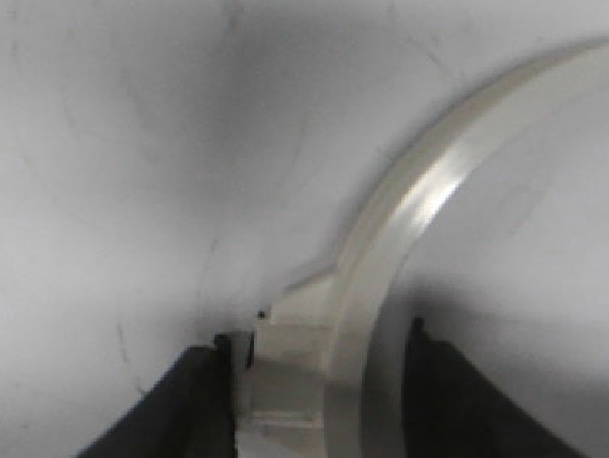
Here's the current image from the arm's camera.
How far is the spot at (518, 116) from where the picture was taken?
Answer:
approximately 4.3 inches
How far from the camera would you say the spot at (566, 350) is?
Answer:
approximately 5.2 inches
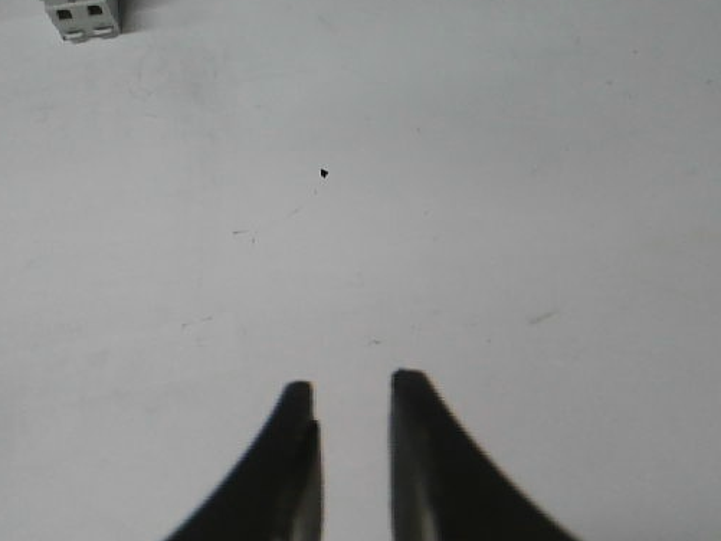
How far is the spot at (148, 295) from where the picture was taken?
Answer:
approximately 14.2 inches
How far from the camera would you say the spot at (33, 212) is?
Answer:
approximately 15.0 inches
